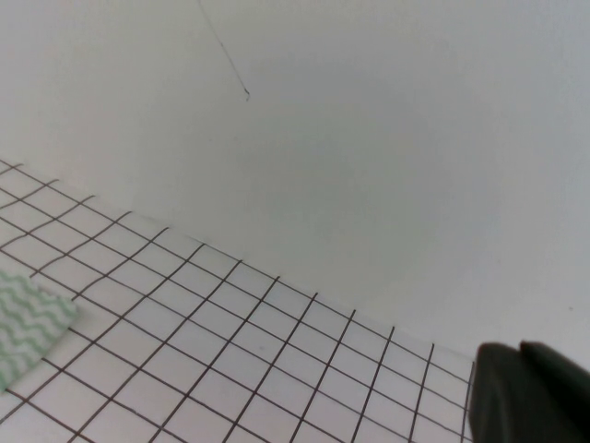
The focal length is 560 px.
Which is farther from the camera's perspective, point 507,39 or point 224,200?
point 224,200

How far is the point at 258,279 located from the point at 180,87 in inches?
8.91

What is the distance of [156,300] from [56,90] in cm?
25.4

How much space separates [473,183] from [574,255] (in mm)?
110

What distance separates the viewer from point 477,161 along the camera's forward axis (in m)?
0.480

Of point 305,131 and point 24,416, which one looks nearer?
point 24,416

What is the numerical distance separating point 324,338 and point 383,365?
0.219ft

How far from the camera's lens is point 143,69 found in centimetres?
55.6

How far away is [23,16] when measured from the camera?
573 mm

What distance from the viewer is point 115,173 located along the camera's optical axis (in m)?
0.639

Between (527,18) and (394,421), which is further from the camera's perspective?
(394,421)

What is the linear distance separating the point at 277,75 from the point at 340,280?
0.227 metres

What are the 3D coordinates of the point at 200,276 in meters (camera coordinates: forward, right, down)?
(0.613, -0.102, 0.047)

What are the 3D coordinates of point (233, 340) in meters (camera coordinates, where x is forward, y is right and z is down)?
(0.552, -0.059, 0.105)

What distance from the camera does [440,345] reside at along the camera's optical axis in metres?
0.610

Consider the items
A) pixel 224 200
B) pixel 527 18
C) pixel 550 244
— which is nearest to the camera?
pixel 527 18

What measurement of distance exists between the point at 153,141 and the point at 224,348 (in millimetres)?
232

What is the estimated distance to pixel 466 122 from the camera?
463mm

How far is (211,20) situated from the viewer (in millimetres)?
503

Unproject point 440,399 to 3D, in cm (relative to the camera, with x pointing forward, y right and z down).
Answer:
(58.1, 15.1, 17.1)

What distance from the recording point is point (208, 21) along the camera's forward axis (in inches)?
19.87

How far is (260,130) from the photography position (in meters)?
0.544

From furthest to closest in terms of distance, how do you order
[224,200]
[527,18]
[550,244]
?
[224,200], [550,244], [527,18]
